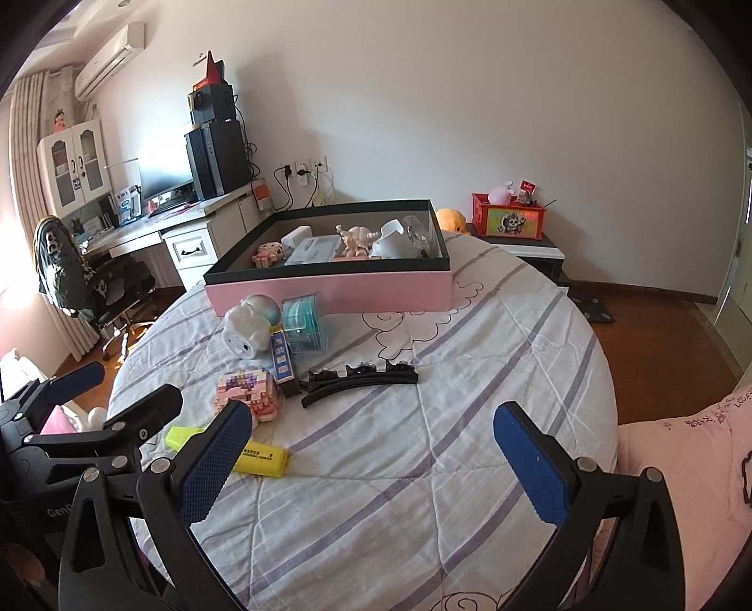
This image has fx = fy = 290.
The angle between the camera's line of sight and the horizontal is 34°.
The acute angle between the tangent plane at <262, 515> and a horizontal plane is 0°.
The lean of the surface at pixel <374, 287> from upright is 1°.
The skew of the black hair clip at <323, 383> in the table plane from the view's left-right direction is 12°.
